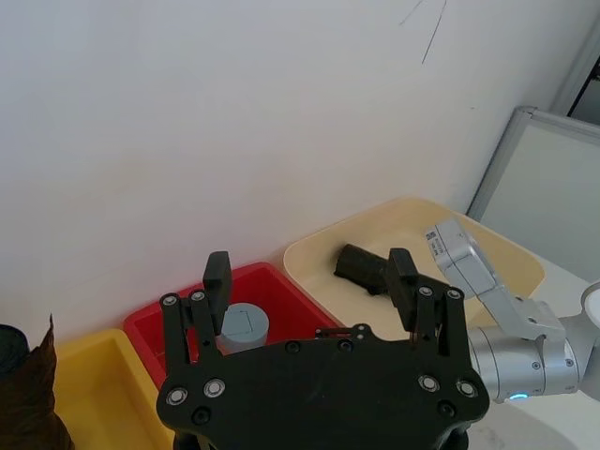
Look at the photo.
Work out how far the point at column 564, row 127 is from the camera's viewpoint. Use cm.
76.3
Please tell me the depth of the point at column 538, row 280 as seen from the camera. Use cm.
53.2
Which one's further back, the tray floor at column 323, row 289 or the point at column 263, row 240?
tray floor at column 323, row 289
